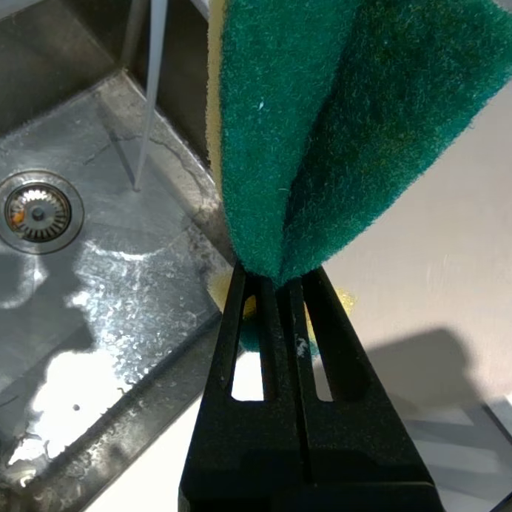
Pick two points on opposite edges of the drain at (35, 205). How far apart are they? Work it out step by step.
True size ≈ 11.3 cm
Endpoints: (26, 172), (48, 252)
Size in the image = √((48 − 26)² + (252 − 172)²) = 83 px
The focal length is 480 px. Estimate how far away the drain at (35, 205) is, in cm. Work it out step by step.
Depth = focal length × true size ÷ size in the image = 480 × 11.3 ÷ 83 = 65.3 cm
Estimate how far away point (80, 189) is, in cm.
65.5
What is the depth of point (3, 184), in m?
0.622
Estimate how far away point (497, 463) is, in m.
0.665
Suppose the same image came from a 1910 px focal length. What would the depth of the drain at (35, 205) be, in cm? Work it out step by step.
Depth = focal length × true size ÷ size in the image = 1910 × 11.3 ÷ 83 = 260.0 cm
